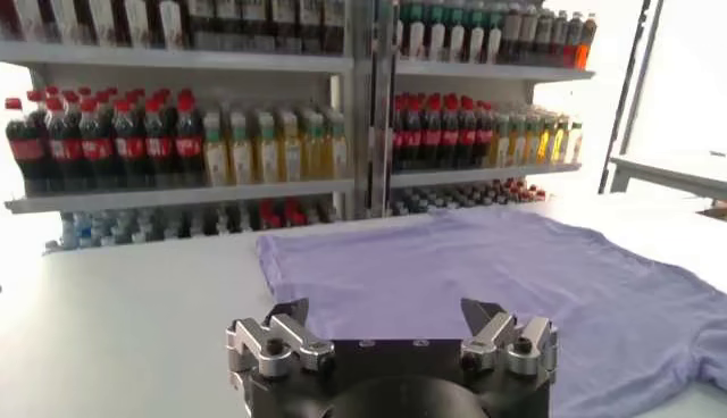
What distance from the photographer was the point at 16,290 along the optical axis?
0.441m

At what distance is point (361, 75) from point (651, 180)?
1.025 meters

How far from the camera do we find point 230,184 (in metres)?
1.077

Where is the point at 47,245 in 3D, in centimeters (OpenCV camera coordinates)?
(-87.0, 8.5, 102.0)

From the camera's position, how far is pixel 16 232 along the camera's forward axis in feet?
3.977

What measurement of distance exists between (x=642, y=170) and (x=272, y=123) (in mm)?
1230

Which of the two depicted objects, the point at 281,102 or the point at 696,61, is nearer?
the point at 281,102

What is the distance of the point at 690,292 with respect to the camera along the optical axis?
0.488 meters

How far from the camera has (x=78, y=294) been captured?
0.436 metres

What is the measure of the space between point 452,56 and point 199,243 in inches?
40.41

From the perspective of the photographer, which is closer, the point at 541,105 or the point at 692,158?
the point at 692,158

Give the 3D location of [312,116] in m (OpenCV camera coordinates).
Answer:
(-0.153, -0.296, 1.128)

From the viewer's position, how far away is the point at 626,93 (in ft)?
4.453

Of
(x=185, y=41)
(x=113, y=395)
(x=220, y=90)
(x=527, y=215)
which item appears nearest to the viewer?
(x=113, y=395)

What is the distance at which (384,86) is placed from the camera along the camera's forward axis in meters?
1.028

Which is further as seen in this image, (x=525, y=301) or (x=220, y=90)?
(x=220, y=90)

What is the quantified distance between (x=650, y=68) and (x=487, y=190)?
1.645 m

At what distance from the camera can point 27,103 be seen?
2.983 ft

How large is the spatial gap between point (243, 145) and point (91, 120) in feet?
1.195

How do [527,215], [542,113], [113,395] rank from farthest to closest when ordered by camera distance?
[542,113] > [527,215] > [113,395]

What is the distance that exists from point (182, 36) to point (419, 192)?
957 mm

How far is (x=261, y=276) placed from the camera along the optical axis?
19.29 inches

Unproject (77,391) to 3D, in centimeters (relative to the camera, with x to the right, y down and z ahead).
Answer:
(-23.9, 14.7, 31.0)
